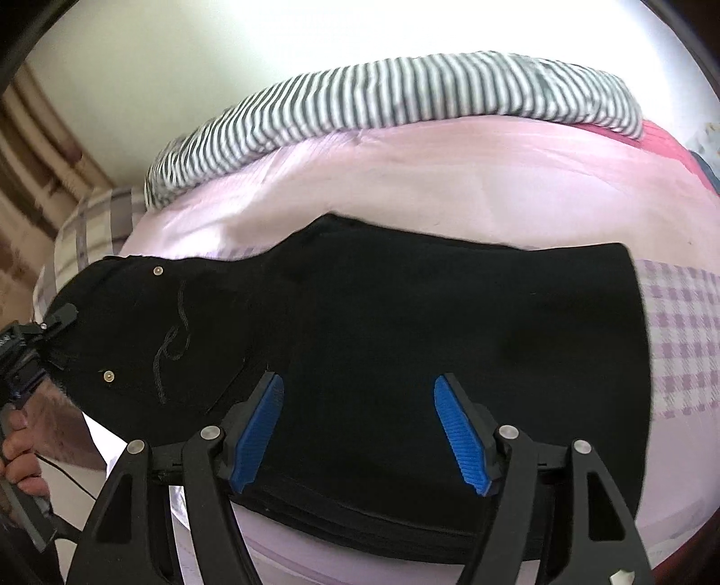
Q: Can you tell how far pixel (x=382, y=312) is from the camera?
A: 20 centimeters
Q: Is pixel (x=193, y=190) further back in the scene than pixel (x=241, y=240)? Reply YES or NO.
A: YES
Q: which is deeper pixel (x=286, y=186) or pixel (x=141, y=444)
A: pixel (x=286, y=186)
Q: What's the spatial distance between pixel (x=141, y=444) and pixel (x=382, y=312)?
A: 17 centimeters
